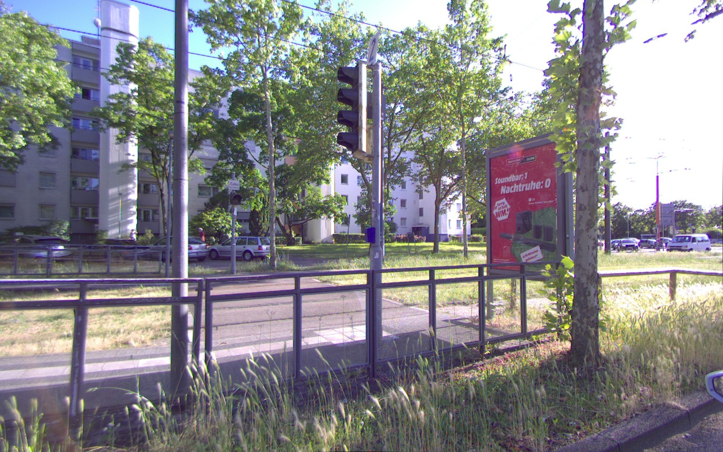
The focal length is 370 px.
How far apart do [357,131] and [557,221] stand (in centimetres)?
288

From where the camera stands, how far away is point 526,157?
5367mm

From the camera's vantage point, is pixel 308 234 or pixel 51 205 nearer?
pixel 51 205

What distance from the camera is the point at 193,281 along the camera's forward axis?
10.7m

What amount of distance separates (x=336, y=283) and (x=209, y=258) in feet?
45.5

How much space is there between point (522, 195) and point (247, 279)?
27.8 feet

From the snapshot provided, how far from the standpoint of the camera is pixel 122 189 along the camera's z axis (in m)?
33.2

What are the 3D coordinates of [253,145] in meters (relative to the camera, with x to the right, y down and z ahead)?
(-13.18, -9.57, 44.18)

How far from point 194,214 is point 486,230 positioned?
1428 inches

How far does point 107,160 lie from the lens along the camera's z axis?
32.6 m

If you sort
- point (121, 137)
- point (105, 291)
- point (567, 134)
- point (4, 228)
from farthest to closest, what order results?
1. point (4, 228)
2. point (121, 137)
3. point (105, 291)
4. point (567, 134)

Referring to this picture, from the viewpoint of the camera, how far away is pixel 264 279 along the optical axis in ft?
36.7

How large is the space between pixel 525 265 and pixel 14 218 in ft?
138

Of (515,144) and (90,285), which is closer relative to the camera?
(515,144)

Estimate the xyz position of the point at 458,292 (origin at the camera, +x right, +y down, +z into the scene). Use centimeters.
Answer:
(218, 142, 854)

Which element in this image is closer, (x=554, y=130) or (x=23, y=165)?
(x=554, y=130)

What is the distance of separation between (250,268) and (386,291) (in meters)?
6.93

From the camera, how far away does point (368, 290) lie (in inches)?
349

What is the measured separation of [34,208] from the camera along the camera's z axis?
32884 millimetres

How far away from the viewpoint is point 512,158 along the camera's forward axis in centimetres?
560

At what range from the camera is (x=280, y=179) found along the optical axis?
2970 cm

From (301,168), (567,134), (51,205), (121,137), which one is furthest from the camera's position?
(51,205)

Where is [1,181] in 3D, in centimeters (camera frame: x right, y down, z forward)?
(-3099, -386, 3167)
